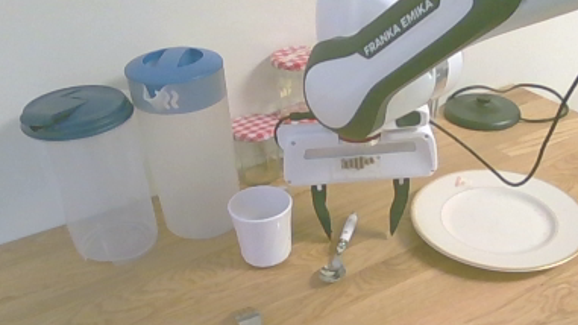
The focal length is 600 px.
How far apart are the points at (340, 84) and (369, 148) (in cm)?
21.1
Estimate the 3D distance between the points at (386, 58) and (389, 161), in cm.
26.0
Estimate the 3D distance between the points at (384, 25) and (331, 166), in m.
0.284
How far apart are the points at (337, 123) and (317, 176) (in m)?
0.202
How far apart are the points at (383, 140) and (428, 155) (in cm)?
6.3
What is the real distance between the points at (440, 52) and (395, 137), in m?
0.256
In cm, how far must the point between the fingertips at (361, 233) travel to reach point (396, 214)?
6.1
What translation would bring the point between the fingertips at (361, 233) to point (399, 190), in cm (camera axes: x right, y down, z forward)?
5.0, -5.6, -5.2
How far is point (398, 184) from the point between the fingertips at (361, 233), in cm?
9.9
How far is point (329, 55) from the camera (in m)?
0.550
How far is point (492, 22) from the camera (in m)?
0.447
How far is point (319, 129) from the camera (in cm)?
73.9
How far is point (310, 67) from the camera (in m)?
0.570
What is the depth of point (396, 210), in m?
0.819
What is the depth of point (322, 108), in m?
0.573
